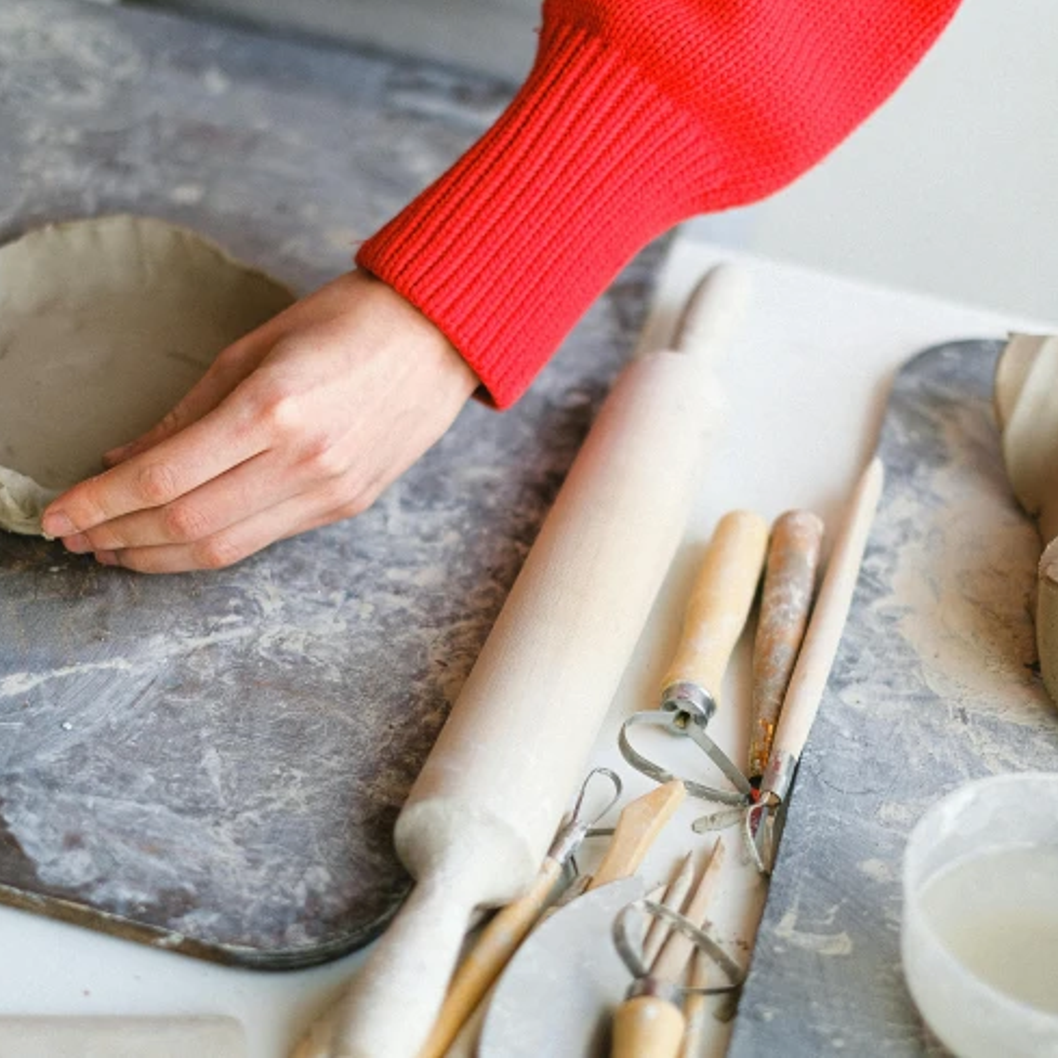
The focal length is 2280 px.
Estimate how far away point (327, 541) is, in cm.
83.3
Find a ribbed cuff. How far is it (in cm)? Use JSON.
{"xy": [544, 208], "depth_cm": 81.7}
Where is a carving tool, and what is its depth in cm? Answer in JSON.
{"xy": [814, 667], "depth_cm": 77.6}
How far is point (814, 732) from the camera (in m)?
0.775
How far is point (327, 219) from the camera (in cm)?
99.3
